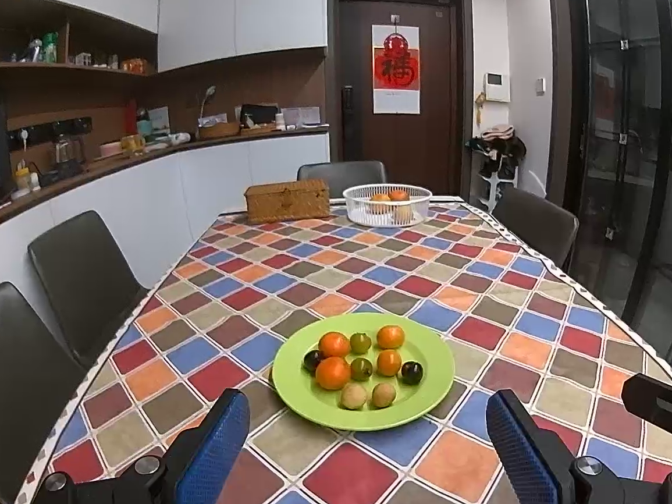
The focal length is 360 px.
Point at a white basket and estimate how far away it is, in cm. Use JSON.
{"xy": [363, 211], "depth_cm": 94.1}
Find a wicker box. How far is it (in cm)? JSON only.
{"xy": [292, 201], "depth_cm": 101.6}
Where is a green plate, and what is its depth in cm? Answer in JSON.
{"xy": [295, 384], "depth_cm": 40.1}
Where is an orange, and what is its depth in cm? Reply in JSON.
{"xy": [331, 374], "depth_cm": 39.1}
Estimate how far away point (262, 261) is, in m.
0.767
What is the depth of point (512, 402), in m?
0.106
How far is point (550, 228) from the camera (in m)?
0.780
